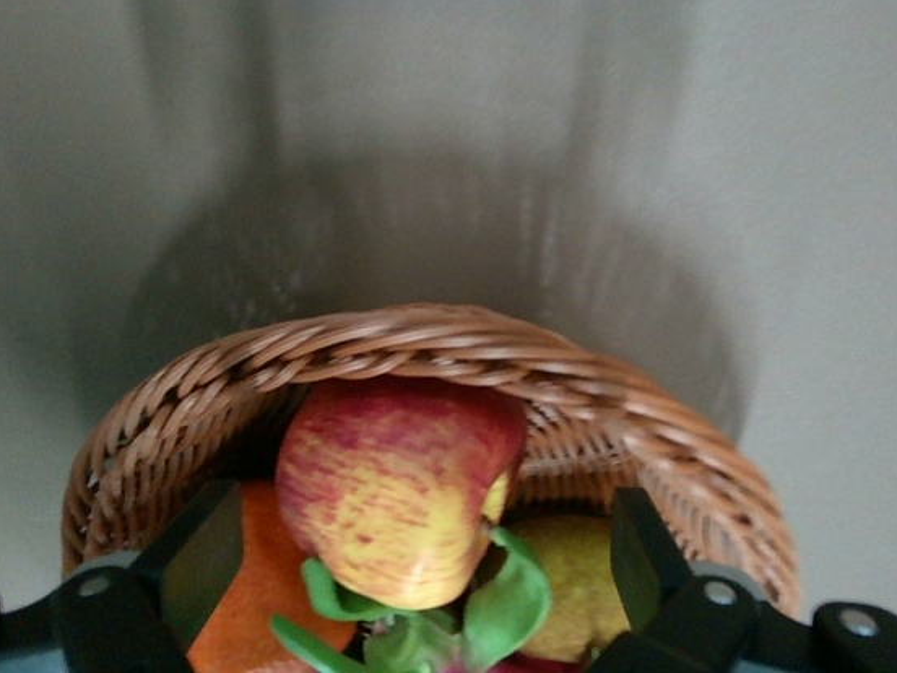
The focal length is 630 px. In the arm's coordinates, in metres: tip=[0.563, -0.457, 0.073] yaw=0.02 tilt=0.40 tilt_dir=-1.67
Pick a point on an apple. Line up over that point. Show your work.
Apple: at (398, 488)
Spot straight below the gripper: (427, 528)
Offset right in the picture ≈ -0.007 m
Offset up in the picture ≈ 0.013 m
Picture right, in the arm's axes = (cos(yaw), sin(yaw)) = (cos(0.02), sin(0.02)) = (1.000, 0.020)
Picture up, in the arm's axes = (-sin(yaw), cos(yaw)) = (-0.020, 1.000)
Move = offset right × picture right + offset up × picture up = -0.007 × (1.000, 0.020) + 0.013 × (-0.020, 1.000) = (-0.007, 0.013) m
Goal = tip + move = (0.563, -0.457) + (-0.007, 0.013) = (0.556, -0.444) m
Distance to move = √((-0.007)² + 0.013²) = 0.015 m
Already lined up (within 0.02 m)? 0.015 < 0.02, so yes
